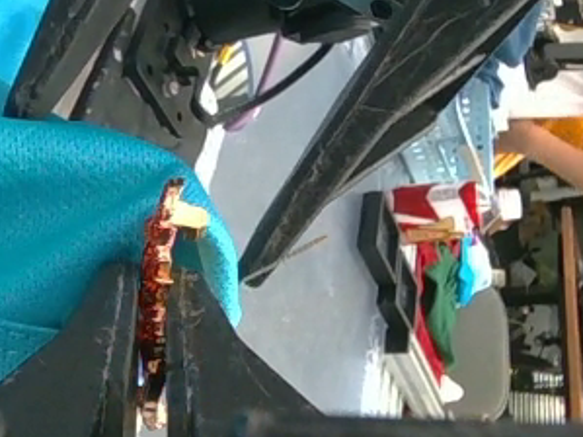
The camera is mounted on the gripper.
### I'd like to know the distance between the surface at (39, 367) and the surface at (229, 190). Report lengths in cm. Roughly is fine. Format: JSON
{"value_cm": 51}

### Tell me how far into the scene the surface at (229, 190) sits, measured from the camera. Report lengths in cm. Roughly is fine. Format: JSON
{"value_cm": 60}

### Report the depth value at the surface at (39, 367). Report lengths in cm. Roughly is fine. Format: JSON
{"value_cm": 9}

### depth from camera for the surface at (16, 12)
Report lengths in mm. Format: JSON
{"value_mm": 385}

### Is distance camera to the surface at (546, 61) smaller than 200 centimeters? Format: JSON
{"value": true}

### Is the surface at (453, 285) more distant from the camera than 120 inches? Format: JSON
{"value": false}

